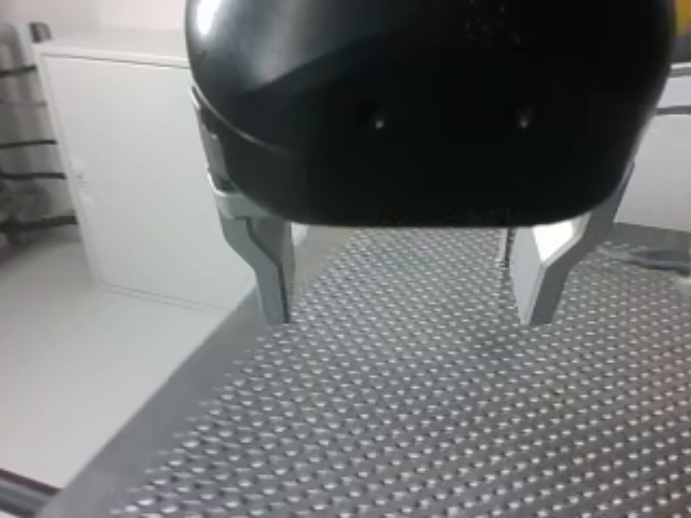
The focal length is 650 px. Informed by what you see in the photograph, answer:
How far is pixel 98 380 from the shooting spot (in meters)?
1.66

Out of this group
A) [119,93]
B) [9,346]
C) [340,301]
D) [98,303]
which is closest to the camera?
[340,301]

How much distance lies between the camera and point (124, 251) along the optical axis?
6.291 feet

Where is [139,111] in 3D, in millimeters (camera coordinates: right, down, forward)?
(-506, -363, 1637)

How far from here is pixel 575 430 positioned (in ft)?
1.74

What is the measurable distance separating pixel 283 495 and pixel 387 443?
9.3cm

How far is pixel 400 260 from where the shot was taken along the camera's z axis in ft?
2.57

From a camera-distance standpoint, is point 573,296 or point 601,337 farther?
point 573,296

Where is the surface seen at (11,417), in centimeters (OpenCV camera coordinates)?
(-78.6, 37.5, 155.7)

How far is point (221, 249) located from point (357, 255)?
1029 millimetres

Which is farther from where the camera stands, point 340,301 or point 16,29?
point 16,29

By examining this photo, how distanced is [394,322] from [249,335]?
5.78 inches

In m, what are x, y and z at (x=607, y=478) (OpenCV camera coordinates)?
(0.197, 0.165, 0.487)

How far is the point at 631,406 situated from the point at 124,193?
5.022ft

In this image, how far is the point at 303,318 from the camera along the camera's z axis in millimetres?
677

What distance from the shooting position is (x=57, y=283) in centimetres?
207.2

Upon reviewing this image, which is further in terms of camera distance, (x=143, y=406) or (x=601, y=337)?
(x=601, y=337)

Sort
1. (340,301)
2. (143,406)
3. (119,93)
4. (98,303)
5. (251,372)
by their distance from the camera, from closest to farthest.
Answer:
(143,406)
(251,372)
(340,301)
(119,93)
(98,303)

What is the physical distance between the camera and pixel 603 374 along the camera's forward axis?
59.3 centimetres

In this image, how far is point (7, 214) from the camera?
7.354ft

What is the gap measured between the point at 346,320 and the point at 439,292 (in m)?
0.12

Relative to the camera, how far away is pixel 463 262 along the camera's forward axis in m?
0.78

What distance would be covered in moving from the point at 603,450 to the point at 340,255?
383 mm
